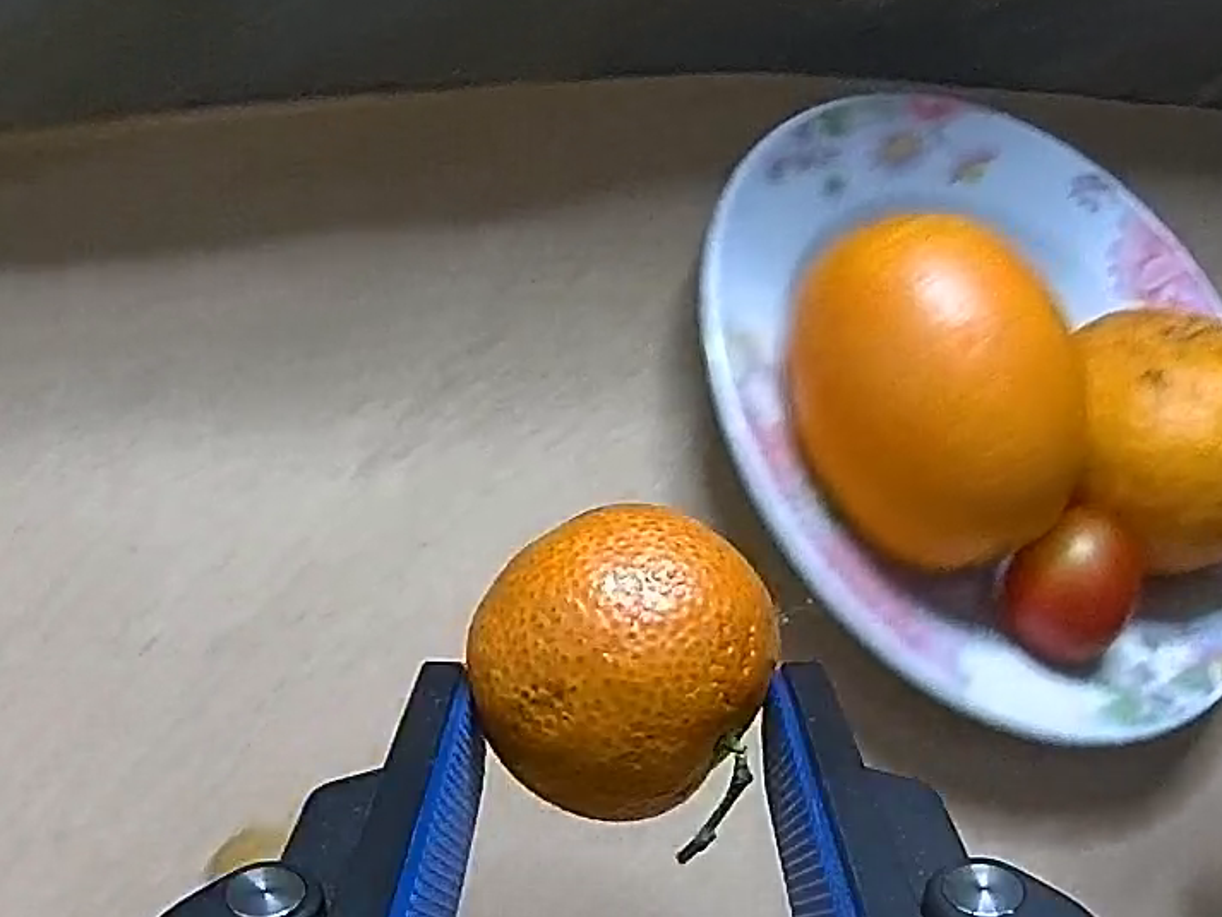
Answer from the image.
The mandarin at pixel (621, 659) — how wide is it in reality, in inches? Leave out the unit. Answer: 1.3
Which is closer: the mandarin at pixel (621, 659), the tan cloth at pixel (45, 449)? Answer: mandarin
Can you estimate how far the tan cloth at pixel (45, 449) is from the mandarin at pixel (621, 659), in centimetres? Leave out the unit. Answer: 13.0
